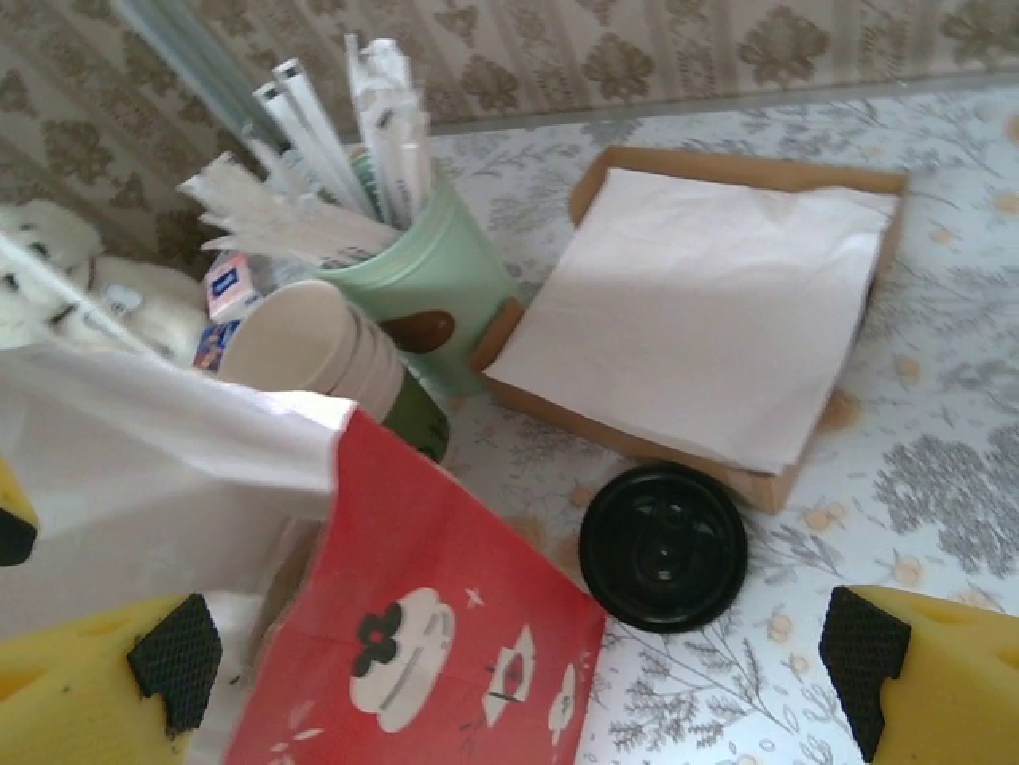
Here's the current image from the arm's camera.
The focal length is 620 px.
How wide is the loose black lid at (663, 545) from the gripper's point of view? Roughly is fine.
Close to 9 centimeters.
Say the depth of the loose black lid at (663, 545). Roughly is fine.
Roughly 35 centimeters from the viewpoint.
